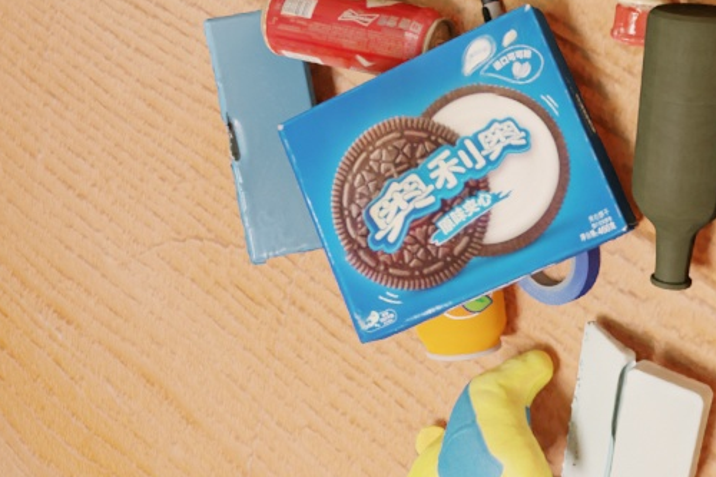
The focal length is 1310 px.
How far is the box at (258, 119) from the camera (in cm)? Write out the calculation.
Edges: (251, 11), (298, 253)
Physical size ≈ 23.6 cm
Apparent size = sqrt((298 - 251)^2 + (253 - 11)^2) = 247 px
Distance from the camera = focal length * physical size / apparent size = 1310 * 23.6 / 247 = 125.2 cm
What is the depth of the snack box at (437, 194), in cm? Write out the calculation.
Edges: (317, 235), (588, 114)
Physical size ≈ 23.8 cm
Apparent size = sqrt((588 - 317)^2 + (235 - 114)^2) = 297 px
Distance from the camera = focal length * physical size / apparent size = 1310 * 23.8 / 297 = 105.0 cm
